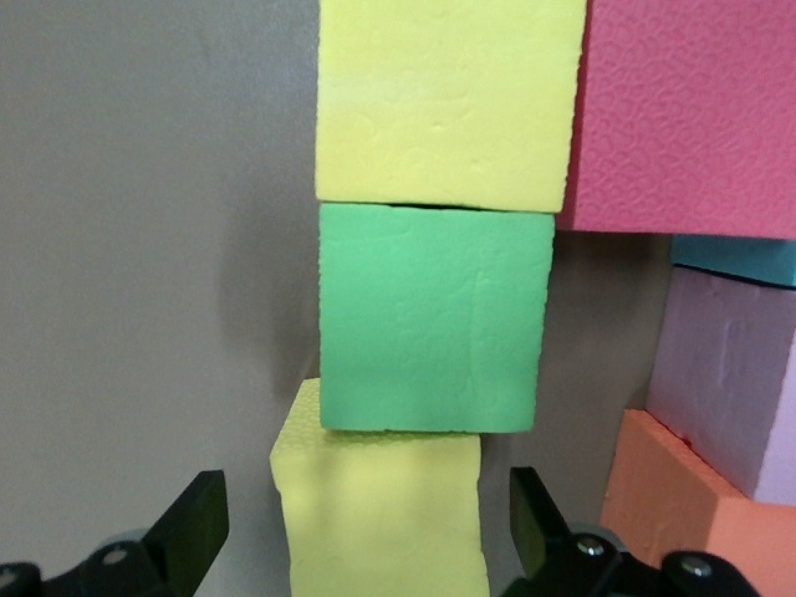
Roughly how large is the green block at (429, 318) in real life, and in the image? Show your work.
Physical size ≈ 5.8 cm
Endpoints: (319, 316), (543, 322)
Size in pixels = sqrt((543 - 319)^2 + (322 - 316)^2) = 224 px
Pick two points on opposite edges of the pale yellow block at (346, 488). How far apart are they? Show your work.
Physical size ≈ 5.4 cm
Endpoints: (277, 488), (475, 488)
Size in pixels = 475 - 277 = 198 px
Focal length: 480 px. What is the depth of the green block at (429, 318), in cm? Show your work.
Depth = focal length * physical size / size in pixels = 480 * 5.8 / 224 = 12.4 cm
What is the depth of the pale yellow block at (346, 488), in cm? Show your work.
Depth = focal length * physical size / size in pixels = 480 * 5.4 / 198 = 13.1 cm
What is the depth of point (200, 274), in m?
0.183
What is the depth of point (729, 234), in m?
0.123
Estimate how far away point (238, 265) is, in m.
0.182
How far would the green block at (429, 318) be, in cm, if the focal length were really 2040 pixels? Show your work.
Depth = focal length * physical size / size in pixels = 2040 * 5.8 / 224 = 52.8 cm
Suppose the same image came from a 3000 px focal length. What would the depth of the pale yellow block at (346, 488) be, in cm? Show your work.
Depth = focal length * physical size / size in pixels = 3000 * 5.4 / 198 = 81.8 cm
